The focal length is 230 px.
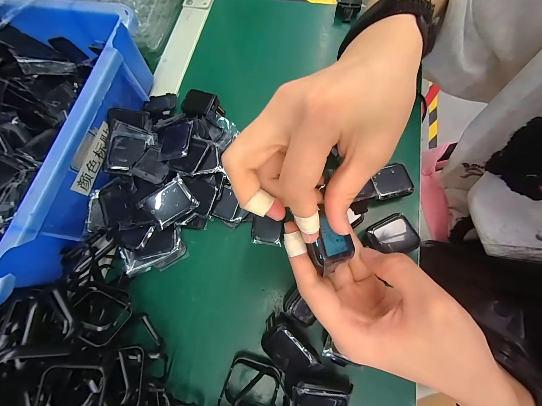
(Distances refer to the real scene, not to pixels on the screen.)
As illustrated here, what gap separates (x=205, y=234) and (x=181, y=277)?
0.152 feet

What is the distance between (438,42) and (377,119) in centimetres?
21.8

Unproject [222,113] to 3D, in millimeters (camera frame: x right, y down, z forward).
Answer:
(-59, -108, 280)

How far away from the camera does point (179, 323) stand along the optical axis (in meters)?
0.218

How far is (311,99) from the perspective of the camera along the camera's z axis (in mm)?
105

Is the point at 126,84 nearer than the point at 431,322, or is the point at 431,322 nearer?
the point at 431,322

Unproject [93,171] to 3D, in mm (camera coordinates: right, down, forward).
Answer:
(-175, -31, 230)

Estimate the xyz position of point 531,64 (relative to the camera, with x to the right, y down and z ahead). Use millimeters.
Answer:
(209, -111, 187)

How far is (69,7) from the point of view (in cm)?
23.5

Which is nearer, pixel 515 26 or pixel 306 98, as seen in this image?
pixel 306 98

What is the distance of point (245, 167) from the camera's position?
125 millimetres

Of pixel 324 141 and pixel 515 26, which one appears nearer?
pixel 324 141

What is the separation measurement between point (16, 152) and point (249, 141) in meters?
0.264

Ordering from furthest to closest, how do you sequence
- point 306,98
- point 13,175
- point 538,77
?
point 13,175 → point 538,77 → point 306,98

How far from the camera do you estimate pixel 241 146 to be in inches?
4.76

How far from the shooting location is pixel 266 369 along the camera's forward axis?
19.7 centimetres

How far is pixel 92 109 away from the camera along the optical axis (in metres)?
0.205

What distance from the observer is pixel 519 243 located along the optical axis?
197 mm

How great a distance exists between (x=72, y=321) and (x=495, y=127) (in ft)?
1.342

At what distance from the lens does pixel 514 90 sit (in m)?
0.205

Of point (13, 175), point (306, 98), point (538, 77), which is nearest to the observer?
point (306, 98)

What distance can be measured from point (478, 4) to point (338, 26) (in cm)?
16.5

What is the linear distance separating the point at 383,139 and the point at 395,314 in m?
0.100
